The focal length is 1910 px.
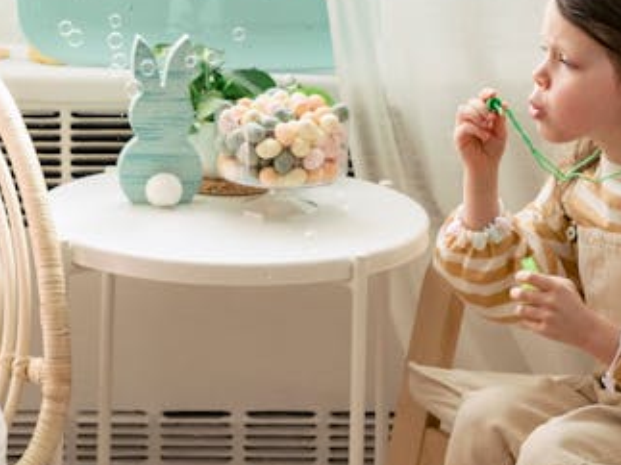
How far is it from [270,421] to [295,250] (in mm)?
576

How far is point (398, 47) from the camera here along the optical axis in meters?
2.43

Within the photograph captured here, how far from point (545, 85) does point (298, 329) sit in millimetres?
707

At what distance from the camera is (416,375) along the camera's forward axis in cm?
219

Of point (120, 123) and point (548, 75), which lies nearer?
point (548, 75)

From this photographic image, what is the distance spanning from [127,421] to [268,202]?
0.48 meters

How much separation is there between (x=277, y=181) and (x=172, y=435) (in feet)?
1.83

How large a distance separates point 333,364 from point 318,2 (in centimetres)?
49

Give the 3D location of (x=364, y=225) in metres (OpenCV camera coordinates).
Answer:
(0.06, -0.01, 2.20)

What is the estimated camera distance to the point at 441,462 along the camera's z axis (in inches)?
87.5

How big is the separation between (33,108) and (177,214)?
36cm

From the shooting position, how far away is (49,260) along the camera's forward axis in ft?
6.60

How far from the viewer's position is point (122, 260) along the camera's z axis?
2.05m

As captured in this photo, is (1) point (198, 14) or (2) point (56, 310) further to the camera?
(1) point (198, 14)

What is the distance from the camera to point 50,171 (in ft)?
8.20

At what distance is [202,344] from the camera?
256 cm

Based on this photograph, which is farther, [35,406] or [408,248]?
[35,406]

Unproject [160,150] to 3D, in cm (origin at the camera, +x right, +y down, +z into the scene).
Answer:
(-18, -10, 223)

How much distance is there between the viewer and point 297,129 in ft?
7.09

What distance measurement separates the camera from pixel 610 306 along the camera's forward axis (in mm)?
2010

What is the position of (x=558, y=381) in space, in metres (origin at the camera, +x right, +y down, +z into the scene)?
(0.27, 0.16, 2.10)
